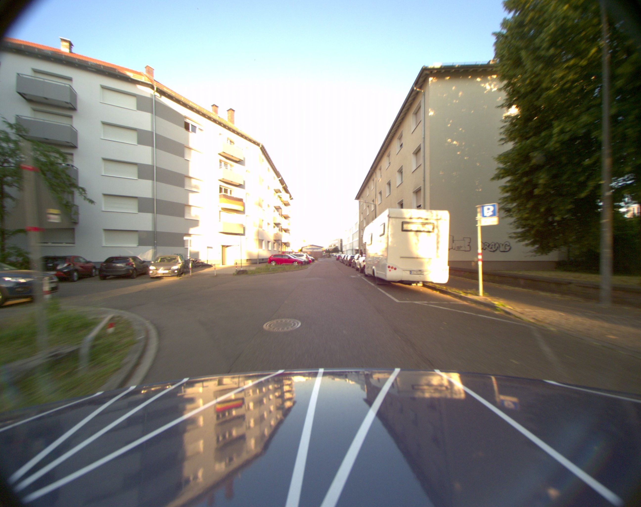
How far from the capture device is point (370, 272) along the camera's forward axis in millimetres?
11699

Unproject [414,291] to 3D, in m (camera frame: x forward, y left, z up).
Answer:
(9.74, -4.02, -1.52)

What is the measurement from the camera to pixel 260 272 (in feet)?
58.6

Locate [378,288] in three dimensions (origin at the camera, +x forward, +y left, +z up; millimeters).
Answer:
(10282, -2594, -1485)

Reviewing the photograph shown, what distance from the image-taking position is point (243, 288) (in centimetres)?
1074

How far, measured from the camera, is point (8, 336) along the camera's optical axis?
163 inches

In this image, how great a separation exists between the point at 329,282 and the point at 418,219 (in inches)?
222

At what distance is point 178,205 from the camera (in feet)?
68.4

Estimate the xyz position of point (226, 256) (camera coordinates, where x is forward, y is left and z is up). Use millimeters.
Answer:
(26355, 11140, -4)

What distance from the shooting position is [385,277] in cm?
853

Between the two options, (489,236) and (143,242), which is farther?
(143,242)

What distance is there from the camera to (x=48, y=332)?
4.12 meters

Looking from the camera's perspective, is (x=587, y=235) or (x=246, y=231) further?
(x=246, y=231)

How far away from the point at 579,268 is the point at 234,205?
92.5 feet

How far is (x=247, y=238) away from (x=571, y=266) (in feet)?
94.6

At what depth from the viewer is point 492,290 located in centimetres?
896

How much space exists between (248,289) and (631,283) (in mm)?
15922

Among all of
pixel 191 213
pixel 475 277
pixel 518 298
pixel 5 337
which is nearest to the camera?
pixel 5 337

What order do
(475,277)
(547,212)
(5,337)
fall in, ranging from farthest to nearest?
(475,277)
(547,212)
(5,337)

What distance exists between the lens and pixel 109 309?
22.4 ft

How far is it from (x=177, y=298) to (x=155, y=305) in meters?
1.04

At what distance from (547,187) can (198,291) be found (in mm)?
13853

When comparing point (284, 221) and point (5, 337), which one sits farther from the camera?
point (284, 221)
